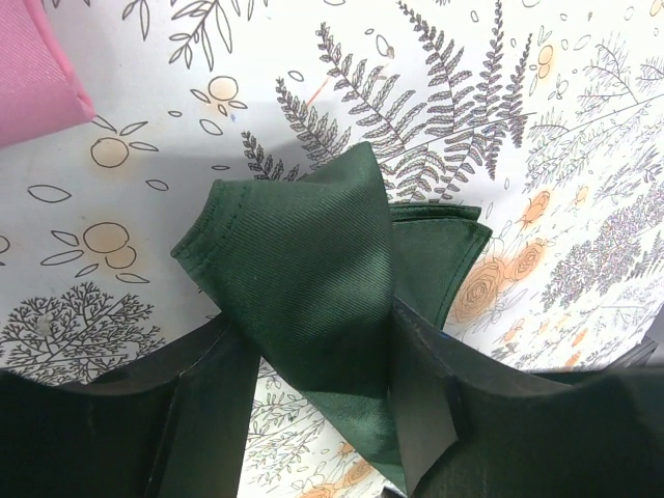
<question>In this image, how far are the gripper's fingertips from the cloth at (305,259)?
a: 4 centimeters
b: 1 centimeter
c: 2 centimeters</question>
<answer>a: 4 centimeters</answer>
